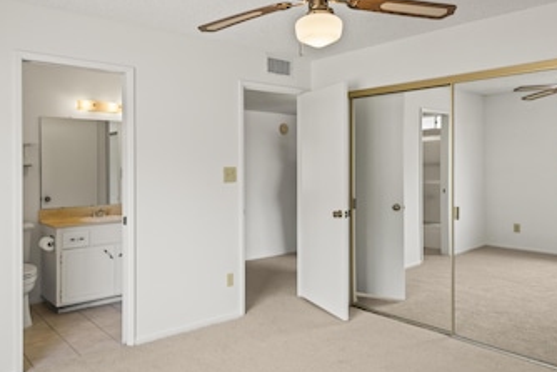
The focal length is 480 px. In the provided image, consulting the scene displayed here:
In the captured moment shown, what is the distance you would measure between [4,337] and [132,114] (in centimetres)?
168

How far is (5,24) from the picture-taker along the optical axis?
9.55 ft

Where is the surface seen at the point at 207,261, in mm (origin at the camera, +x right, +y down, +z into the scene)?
(-592, 612, 3994)

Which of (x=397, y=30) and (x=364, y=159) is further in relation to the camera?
(x=364, y=159)

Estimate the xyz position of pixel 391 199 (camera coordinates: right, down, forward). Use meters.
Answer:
(0.97, 0.11, 4.25)

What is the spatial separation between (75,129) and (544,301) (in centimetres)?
433

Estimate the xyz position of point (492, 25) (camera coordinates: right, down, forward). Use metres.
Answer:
(1.52, -1.14, 3.43)

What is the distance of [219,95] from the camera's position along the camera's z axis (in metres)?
4.00

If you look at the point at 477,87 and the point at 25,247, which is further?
the point at 25,247

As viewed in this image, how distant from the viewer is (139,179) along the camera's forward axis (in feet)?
11.6

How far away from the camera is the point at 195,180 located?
153 inches

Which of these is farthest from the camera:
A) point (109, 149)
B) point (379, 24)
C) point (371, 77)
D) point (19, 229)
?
point (109, 149)

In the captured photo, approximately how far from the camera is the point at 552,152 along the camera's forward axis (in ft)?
11.1

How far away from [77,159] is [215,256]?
1901mm

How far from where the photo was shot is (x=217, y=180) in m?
4.01

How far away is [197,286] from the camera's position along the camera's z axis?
3936 mm

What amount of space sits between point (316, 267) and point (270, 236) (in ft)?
8.22

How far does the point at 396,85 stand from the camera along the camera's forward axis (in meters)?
4.03

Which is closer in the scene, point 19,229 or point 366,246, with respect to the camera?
point 19,229

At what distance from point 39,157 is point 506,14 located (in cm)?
420

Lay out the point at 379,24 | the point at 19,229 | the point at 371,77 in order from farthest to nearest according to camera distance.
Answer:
the point at 371,77
the point at 379,24
the point at 19,229

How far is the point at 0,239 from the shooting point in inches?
116

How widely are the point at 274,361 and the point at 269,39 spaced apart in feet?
8.08
